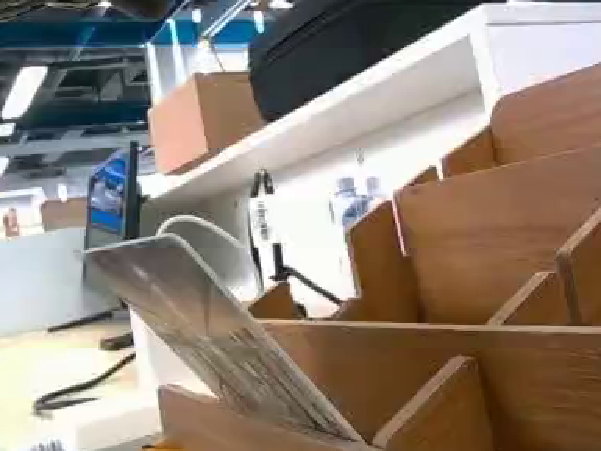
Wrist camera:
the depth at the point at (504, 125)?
0.261 m
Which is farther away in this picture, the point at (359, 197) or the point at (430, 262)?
the point at (359, 197)
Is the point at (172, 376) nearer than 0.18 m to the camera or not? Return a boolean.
false
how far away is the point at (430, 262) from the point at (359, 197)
0.746 m
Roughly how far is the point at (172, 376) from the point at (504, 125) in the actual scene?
0.230 m
